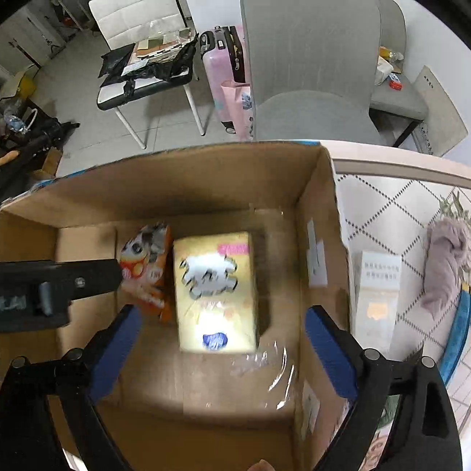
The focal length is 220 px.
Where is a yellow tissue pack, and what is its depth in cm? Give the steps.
Position in the image: (212, 267)
Edge pixels: (211, 235), (220, 353)
Apparent size = sqrt((220 - 211)^2 + (353 - 235)^2) = 118 px
Real size: about 9.2 cm
Depth = focal length * real size / apparent size = 220 * 9.2 / 118 = 17.2 cm
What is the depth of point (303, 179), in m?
0.154
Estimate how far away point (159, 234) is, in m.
0.174
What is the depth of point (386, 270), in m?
0.188
